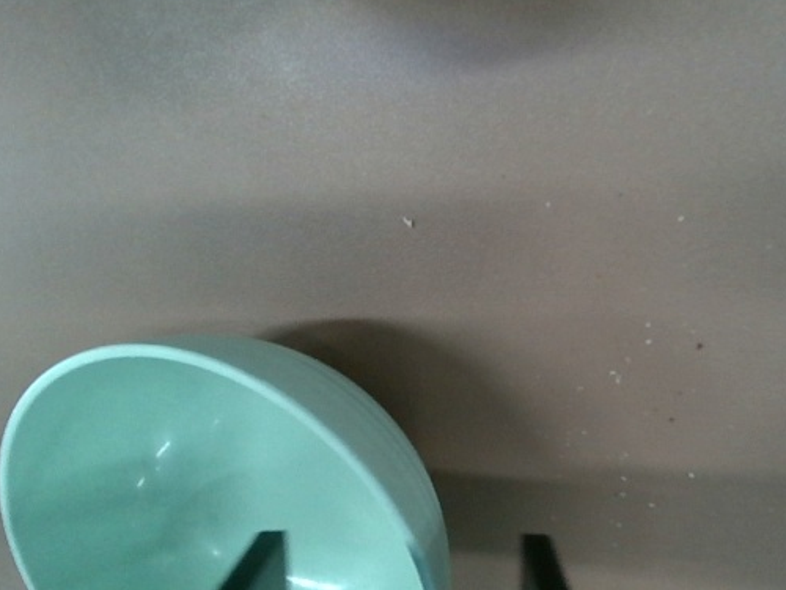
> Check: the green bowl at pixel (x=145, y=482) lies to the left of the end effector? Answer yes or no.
Yes.
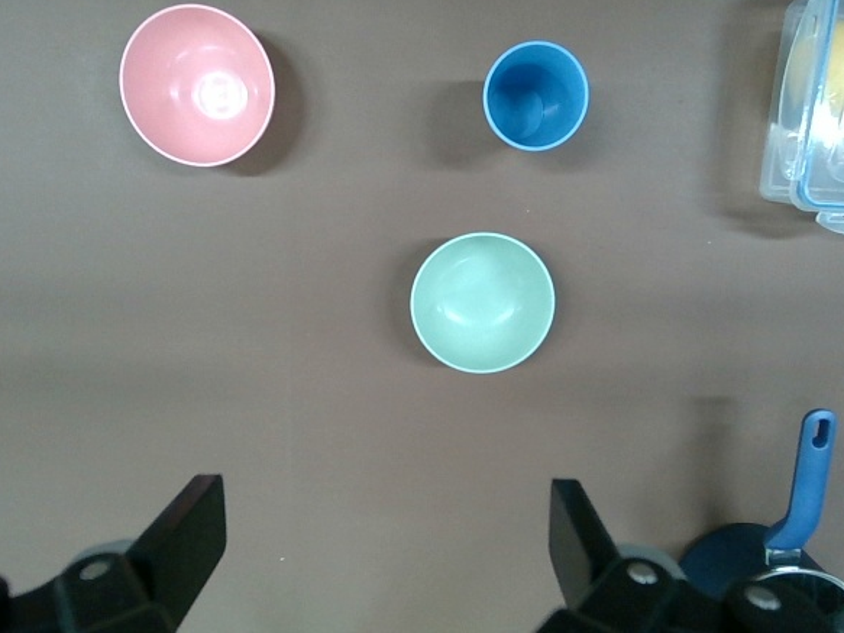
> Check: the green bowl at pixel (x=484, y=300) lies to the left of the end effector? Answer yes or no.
No.
